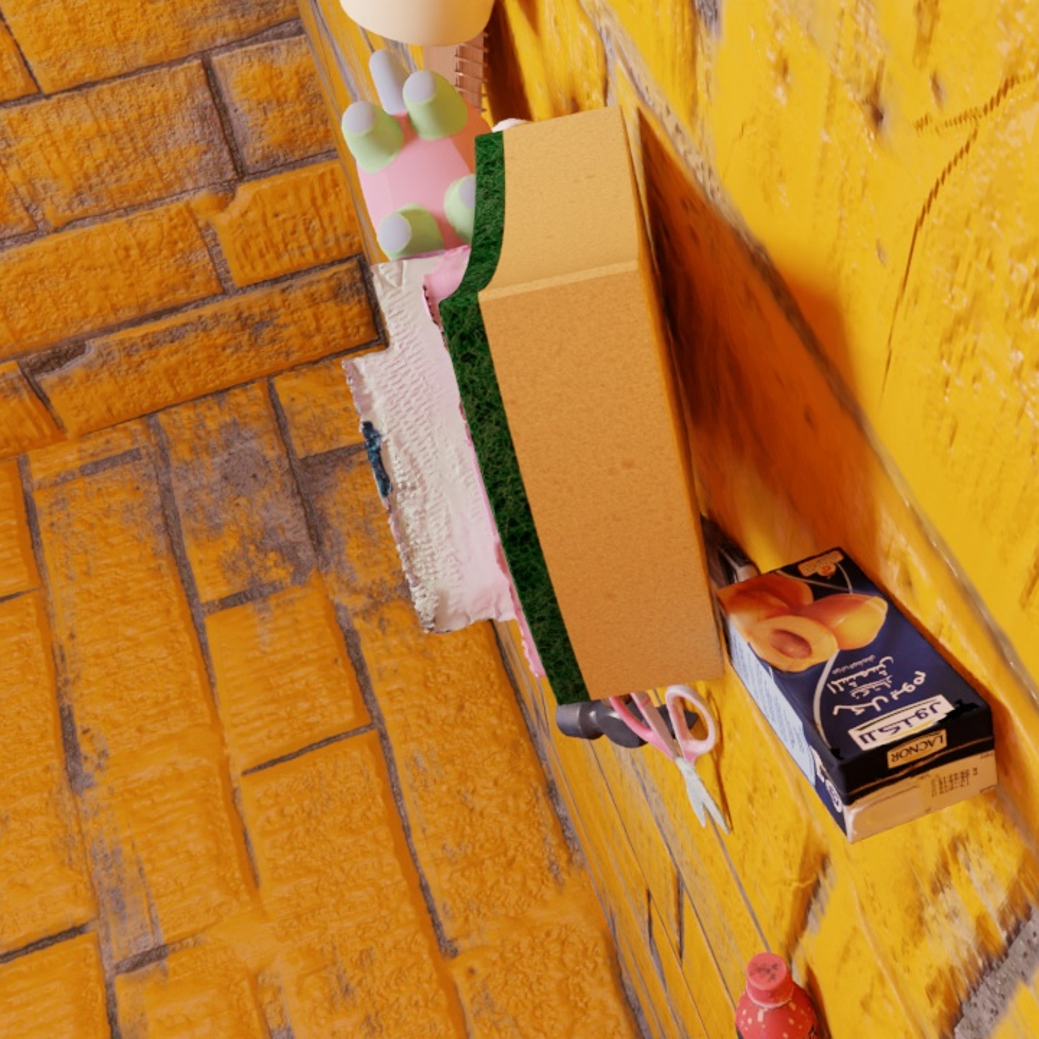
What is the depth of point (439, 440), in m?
0.676
